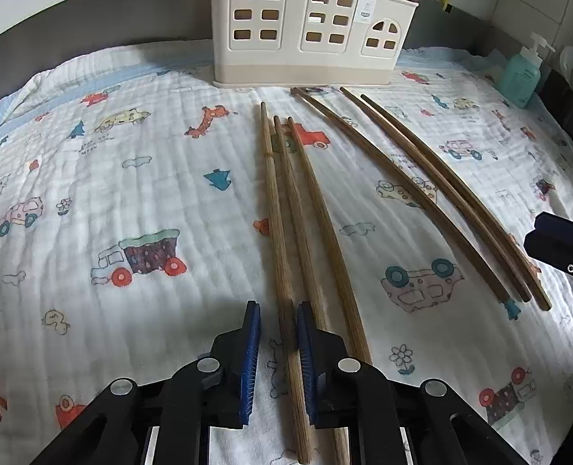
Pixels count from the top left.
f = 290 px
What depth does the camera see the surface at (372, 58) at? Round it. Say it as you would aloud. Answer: Twenty-three centimetres
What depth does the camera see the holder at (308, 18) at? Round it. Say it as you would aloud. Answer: Nineteen centimetres
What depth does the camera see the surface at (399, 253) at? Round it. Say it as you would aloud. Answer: Fifteen centimetres
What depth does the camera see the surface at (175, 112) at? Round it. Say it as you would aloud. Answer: Twenty centimetres
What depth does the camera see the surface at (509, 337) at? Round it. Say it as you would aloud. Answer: Thirteen centimetres
